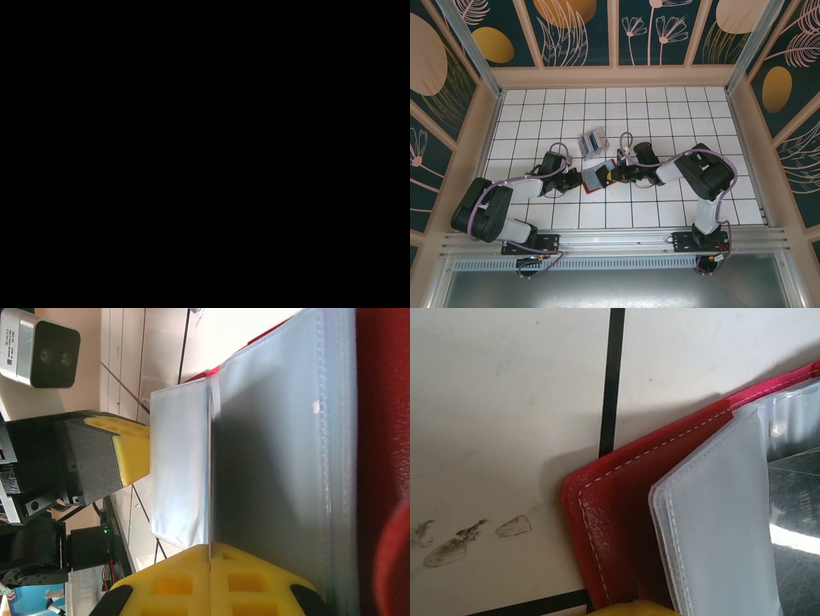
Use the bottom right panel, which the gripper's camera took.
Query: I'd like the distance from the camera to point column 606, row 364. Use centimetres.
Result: 8.2 cm.
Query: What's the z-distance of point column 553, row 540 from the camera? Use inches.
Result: 3.1 in.
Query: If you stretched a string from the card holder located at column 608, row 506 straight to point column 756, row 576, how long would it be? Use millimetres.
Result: 59 mm.
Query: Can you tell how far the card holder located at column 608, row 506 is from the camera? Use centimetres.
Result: 8.3 cm.
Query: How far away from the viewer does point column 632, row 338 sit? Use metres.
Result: 0.085 m.
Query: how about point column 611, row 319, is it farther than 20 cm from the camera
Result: No.
